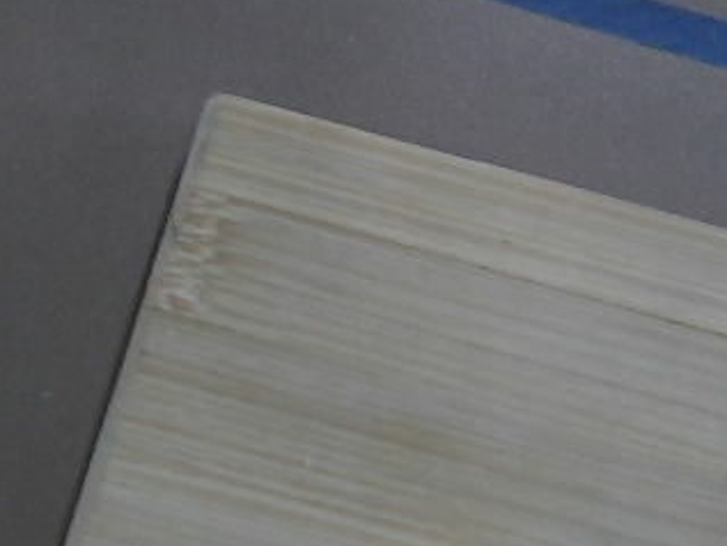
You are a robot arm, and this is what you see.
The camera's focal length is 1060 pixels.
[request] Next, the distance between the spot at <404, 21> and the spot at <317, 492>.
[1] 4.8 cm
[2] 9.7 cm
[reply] 2
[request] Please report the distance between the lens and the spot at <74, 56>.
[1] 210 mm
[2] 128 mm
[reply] 1
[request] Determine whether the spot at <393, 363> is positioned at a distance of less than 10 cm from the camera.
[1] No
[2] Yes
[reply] 1
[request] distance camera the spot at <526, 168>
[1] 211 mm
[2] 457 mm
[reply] 1
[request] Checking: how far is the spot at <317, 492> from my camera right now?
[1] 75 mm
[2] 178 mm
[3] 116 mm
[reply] 2
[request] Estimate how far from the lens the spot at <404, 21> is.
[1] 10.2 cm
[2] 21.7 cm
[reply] 2
